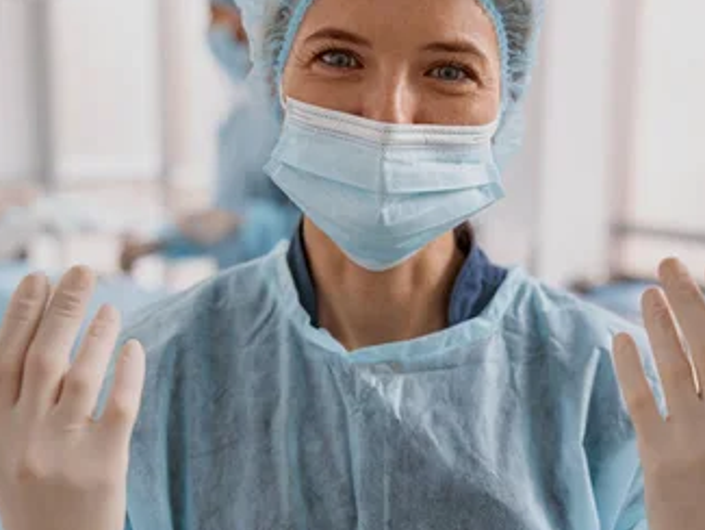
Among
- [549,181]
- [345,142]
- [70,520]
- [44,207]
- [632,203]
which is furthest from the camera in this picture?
[632,203]

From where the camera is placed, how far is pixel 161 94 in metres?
4.20

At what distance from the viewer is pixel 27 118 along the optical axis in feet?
16.4

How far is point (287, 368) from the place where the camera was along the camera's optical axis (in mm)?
881

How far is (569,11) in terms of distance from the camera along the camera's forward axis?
2.23 meters

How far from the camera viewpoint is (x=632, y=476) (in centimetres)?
84

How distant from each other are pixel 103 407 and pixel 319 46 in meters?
0.35

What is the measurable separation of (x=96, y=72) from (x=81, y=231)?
7.41 feet

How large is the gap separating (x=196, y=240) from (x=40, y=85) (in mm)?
2694

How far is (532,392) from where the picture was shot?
875mm

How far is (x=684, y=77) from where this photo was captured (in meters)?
3.28

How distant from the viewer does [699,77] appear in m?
3.24

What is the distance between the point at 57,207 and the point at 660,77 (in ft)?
6.71

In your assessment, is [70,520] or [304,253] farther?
[304,253]

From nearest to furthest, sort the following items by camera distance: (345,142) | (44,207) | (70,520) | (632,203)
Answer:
(70,520) < (345,142) < (44,207) < (632,203)

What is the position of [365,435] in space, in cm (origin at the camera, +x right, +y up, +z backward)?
(1, -15, -84)

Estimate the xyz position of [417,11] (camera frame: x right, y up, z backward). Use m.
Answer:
(0.05, 0.21, -0.81)

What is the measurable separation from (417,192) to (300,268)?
0.15m

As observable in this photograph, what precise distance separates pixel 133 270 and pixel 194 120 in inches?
54.1

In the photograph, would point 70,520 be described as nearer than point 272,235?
Yes

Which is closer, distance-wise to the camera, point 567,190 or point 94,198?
point 567,190

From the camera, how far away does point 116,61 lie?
491 cm

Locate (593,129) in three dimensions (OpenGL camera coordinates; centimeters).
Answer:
(60, 34, -241)
